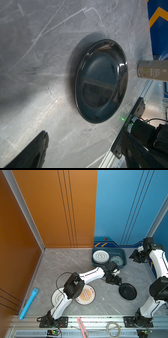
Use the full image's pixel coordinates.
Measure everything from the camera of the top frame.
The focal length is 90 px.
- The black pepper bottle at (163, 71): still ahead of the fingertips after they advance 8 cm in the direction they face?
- yes
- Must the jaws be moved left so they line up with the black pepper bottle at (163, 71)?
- no
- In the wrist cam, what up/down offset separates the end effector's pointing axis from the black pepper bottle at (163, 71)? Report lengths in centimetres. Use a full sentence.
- Seen from the wrist camera, the black pepper bottle at (163, 71) sits off the gripper axis vertically, at 0.5 cm up.
